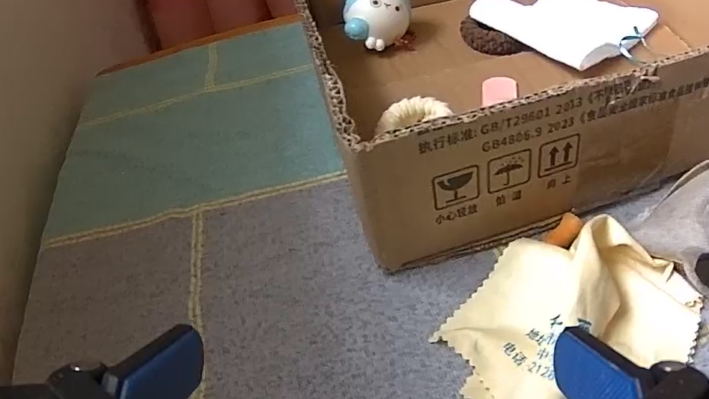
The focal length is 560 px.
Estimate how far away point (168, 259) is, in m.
0.280
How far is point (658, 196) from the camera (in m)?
0.266
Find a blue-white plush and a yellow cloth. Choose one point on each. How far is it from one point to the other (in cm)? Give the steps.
Blue-white plush: pixel (374, 8), depth ≈ 35.1 cm
Yellow cloth: pixel (636, 303), depth ≈ 21.4 cm
Difference across the image ≈ 20.1 cm
Depth difference = 35.1 - 21.4 = 13.7 cm
Total distance = √(difference across the image² + depth difference²) = √(20.1² + 13.7²) = 24.3 cm
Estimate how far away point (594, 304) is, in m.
0.198
